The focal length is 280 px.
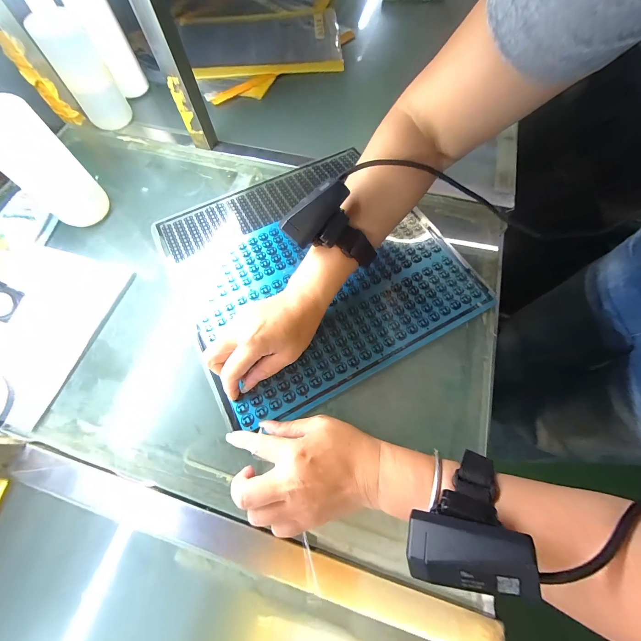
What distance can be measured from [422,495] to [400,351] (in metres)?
0.149

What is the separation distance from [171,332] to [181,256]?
0.111m

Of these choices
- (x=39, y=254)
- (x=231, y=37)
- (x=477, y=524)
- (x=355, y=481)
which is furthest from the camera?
(x=231, y=37)

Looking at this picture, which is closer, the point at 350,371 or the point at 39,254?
the point at 350,371

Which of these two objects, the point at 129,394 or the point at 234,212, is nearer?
the point at 129,394

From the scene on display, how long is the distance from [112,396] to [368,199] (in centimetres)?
35.7

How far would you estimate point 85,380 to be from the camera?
1.067 ft

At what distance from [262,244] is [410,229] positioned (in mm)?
210

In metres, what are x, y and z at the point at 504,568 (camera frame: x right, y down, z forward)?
(0.104, 0.141, 0.160)

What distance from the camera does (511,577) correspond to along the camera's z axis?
158 millimetres

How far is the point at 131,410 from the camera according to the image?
317 millimetres

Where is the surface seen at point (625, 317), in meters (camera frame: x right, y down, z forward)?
(0.467, -0.004, 0.429)

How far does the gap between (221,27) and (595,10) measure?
2.740 feet

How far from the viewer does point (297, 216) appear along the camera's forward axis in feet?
0.854

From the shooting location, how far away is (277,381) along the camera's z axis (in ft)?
1.046

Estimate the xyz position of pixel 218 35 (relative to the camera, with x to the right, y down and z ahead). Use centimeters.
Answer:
(-24.7, -69.3, 68.2)

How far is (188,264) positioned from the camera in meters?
0.386

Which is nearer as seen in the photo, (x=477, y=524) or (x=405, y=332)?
(x=477, y=524)

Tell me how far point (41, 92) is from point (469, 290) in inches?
29.16

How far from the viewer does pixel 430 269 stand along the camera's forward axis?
0.374 metres

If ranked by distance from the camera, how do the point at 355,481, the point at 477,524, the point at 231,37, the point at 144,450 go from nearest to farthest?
1. the point at 477,524
2. the point at 355,481
3. the point at 144,450
4. the point at 231,37

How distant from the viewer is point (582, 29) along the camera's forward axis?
173 millimetres

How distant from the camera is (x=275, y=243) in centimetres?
39.5
